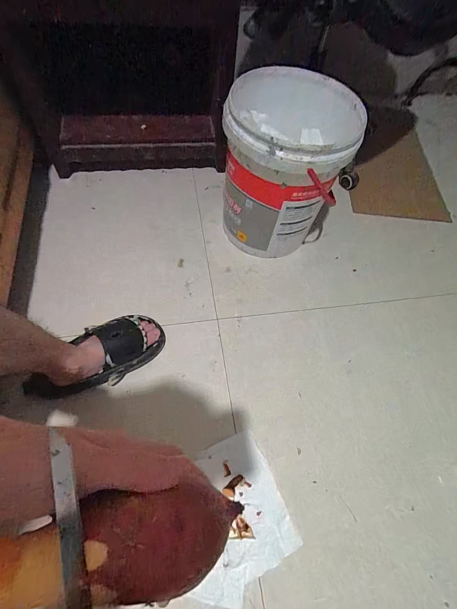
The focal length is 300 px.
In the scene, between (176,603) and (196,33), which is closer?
(176,603)

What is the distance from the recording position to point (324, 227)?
102.4 cm

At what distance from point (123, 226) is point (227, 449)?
0.732m

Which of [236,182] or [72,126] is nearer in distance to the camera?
[236,182]

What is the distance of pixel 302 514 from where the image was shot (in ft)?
2.048

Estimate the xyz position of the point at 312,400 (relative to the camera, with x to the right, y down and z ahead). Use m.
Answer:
(0.201, 0.231, 0.731)

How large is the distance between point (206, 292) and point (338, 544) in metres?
0.630

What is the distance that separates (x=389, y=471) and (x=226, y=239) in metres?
0.721

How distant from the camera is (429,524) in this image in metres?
0.648

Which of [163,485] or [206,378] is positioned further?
[206,378]

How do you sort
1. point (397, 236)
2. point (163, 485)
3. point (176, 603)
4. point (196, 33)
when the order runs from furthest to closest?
point (397, 236) > point (196, 33) > point (176, 603) > point (163, 485)

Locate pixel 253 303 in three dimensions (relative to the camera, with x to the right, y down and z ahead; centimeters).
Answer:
(7.0, -0.4, 84.1)

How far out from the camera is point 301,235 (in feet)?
2.825

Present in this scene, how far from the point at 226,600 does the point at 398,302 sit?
810 mm

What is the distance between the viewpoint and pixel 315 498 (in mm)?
641

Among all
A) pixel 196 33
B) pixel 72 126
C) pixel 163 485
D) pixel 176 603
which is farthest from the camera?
pixel 72 126

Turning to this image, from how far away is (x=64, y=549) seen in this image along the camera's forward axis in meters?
0.141

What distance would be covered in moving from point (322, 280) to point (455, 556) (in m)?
0.673

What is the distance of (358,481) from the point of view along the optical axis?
0.665 m

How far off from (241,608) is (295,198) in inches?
32.09

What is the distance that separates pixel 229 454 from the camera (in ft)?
2.168

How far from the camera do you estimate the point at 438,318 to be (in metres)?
0.874

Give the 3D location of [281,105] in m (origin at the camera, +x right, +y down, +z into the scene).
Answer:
(0.133, -0.501, 0.767)
